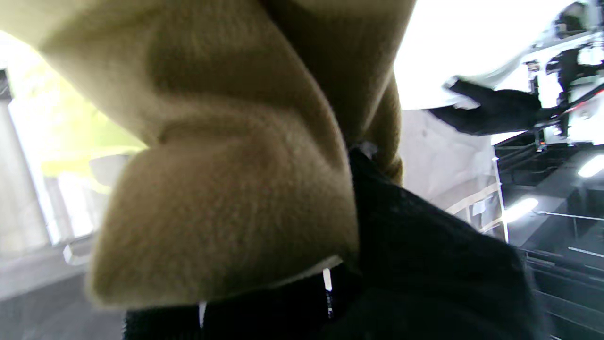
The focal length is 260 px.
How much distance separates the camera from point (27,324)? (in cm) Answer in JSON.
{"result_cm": 38.5}

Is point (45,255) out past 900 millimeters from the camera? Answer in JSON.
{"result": false}

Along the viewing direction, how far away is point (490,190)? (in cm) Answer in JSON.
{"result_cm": 112.4}

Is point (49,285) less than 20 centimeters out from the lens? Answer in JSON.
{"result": false}

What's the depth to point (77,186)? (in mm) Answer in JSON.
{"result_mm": 431}

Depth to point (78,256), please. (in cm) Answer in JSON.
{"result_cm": 42.1}

